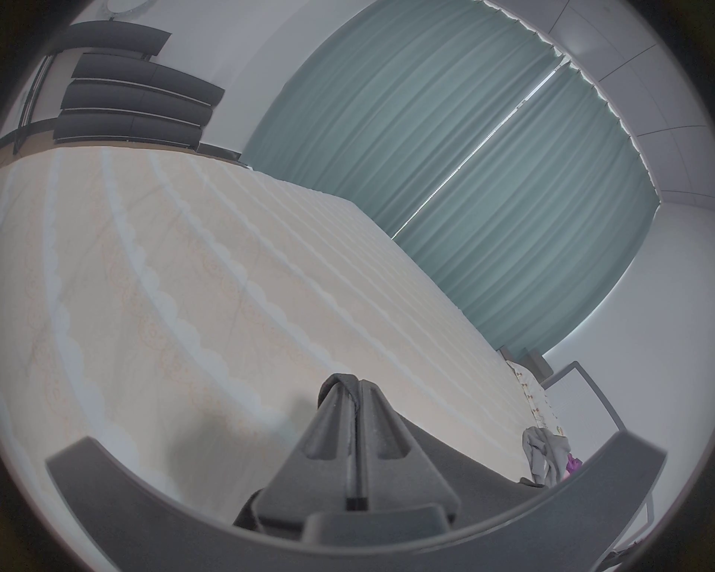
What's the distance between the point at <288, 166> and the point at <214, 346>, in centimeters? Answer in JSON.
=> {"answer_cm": 181.3}
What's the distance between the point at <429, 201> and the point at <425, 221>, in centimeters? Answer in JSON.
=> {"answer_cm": 14.6}
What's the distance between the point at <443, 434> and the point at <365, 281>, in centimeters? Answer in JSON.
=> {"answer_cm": 28.5}
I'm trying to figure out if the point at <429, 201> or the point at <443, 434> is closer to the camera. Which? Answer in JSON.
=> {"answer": "point at <443, 434>"}
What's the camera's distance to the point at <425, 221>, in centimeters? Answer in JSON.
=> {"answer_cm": 129.7}
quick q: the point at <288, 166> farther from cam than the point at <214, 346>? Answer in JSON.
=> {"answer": true}
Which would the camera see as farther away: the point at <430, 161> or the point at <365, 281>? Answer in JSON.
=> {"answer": "point at <430, 161>"}
